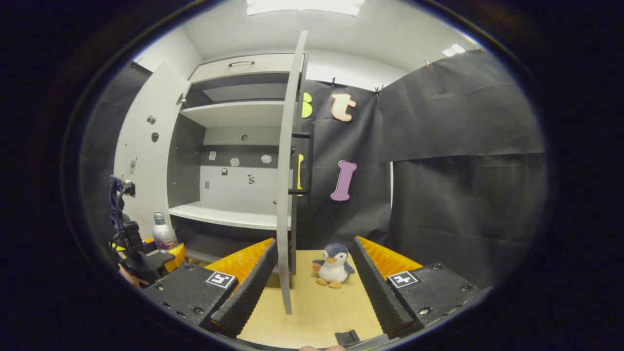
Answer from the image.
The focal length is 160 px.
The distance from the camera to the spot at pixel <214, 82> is 43.4 cm.
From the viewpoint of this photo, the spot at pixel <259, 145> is 66.6 cm away.
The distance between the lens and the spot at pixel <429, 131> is 63.5 cm.
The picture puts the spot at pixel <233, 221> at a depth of 49.2 cm.
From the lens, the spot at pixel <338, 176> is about 105.5 cm away.
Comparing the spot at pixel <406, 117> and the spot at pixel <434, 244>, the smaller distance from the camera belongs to the spot at pixel <434, 244>.
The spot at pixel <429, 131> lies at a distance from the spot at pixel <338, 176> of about 67.9 cm.
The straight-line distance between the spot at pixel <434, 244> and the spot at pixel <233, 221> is 96.1 cm.
